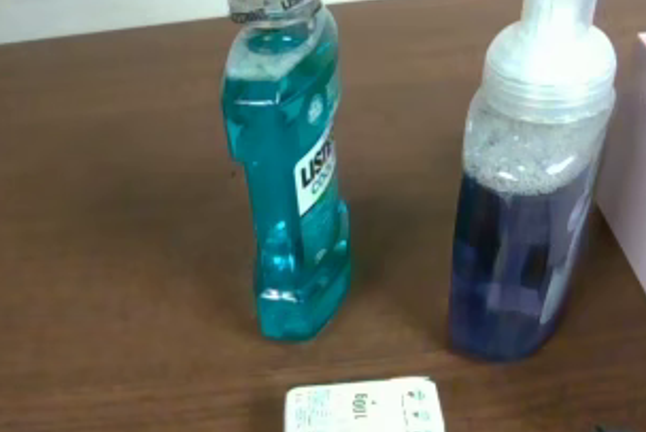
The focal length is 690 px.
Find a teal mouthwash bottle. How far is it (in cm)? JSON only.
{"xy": [279, 96], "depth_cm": 23.7}
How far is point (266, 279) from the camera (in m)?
0.294
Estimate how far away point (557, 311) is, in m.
0.283
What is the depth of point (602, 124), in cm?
23.2
